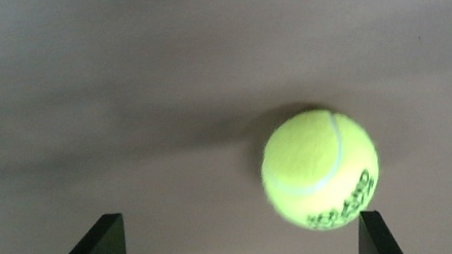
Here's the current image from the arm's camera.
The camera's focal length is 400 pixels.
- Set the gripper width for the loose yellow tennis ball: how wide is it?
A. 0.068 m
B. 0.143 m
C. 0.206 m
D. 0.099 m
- A. 0.068 m
